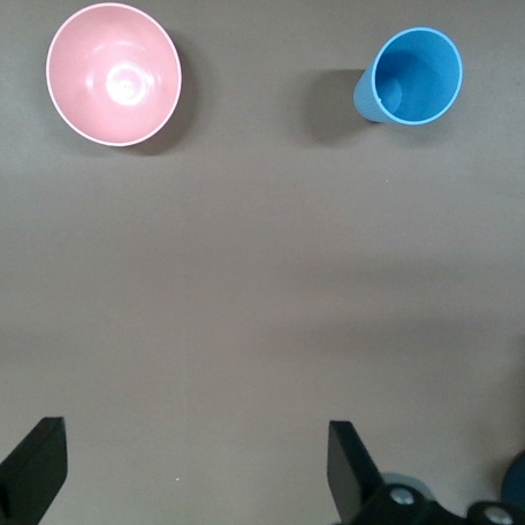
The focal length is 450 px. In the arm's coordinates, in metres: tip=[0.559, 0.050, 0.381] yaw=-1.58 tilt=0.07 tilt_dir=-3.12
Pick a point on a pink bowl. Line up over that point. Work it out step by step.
Pink bowl: at (114, 70)
Spot straight below the gripper: (217, 259)
Gap right in the picture ≈ -0.108 m
Gap up in the picture ≈ 0.213 m
Picture right, in the arm's axes = (cos(yaw), sin(yaw)) = (cos(-1.58), sin(-1.58)) = (-0.009, -1.000)
Picture up, in the arm's axes = (-sin(yaw), cos(yaw)) = (1.000, -0.009)
Move = gap right × picture right + gap up × picture up = -0.108 × (-0.009, -1.000) + 0.213 × (1.000, -0.009) = (0.214, 0.106) m
Target = tip + move = (0.559, 0.050) + (0.214, 0.106) = (0.773, 0.156) m
Distance to move = √(0.214² + 0.106²) = 0.239 m
Already lined up (within 0.02 m)? 0.239 ≥ 0.02, so no
